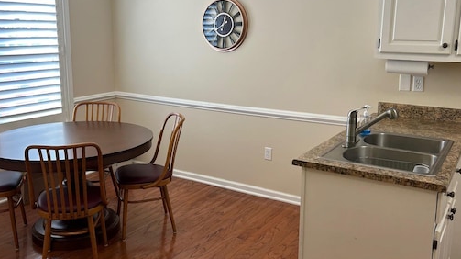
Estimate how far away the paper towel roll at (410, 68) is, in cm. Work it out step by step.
Endpoints: (384, 66), (429, 69)
True size ≈ 31.4 cm
Size in pixels = √((429 − 384)² + (69 − 66)²) = 45 px
Focal length ≈ 430 px
Depth = focal length × true size / size in pixels = 430 × 31.4 / 45 = 300.0 cm
